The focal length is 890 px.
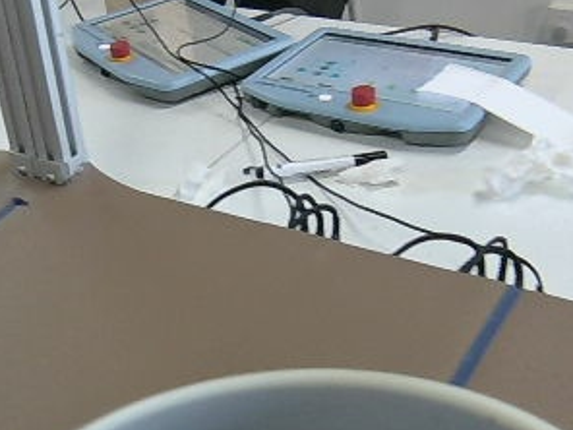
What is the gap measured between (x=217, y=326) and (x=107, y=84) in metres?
0.69

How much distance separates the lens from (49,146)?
0.74 meters

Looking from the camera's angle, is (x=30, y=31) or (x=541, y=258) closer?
(x=30, y=31)

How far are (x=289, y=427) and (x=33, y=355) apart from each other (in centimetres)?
48.3

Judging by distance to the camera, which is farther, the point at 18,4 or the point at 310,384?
the point at 18,4

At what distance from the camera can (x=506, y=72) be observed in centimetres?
110.1

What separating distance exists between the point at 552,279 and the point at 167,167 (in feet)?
1.41

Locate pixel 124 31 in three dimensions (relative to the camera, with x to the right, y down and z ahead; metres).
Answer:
(-0.231, -0.260, 1.285)

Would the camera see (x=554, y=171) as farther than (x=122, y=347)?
Yes

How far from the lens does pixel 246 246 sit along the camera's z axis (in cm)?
67.6

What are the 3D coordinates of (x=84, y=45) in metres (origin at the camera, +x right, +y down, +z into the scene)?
(-0.284, -0.237, 1.258)

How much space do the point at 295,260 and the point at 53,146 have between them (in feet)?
0.76

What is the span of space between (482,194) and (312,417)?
817mm

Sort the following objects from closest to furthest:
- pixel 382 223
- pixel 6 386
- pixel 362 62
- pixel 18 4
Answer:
1. pixel 6 386
2. pixel 18 4
3. pixel 382 223
4. pixel 362 62

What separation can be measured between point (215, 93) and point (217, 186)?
0.23 m

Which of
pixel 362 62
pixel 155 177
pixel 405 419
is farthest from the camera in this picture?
pixel 362 62

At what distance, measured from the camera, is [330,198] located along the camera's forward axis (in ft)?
3.02

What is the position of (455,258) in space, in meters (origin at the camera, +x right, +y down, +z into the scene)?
(0.141, 0.037, 0.766)

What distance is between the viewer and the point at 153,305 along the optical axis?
0.62m

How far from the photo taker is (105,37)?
1.27 m

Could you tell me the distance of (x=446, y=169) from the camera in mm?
964

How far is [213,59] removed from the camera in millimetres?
1184

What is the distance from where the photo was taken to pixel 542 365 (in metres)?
0.55
